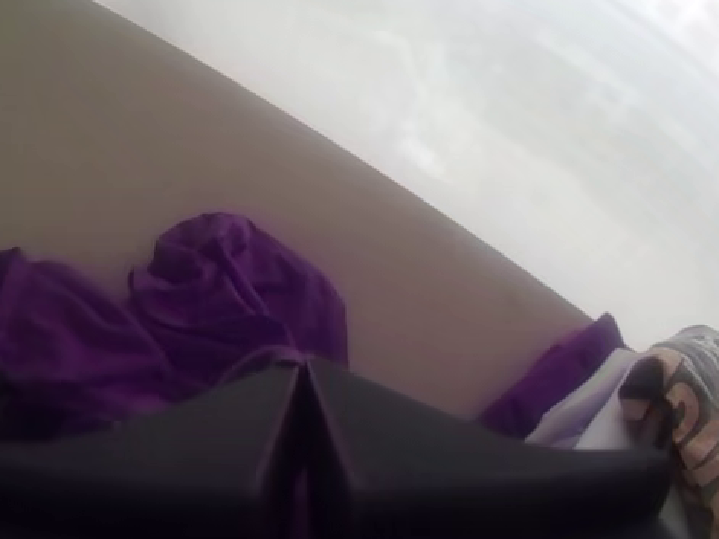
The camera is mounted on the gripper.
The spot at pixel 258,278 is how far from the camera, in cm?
41.6
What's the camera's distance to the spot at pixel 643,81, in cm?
53.8
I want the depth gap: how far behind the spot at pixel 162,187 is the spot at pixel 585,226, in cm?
23.1
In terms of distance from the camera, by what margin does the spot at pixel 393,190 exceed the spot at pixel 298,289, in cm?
10.5
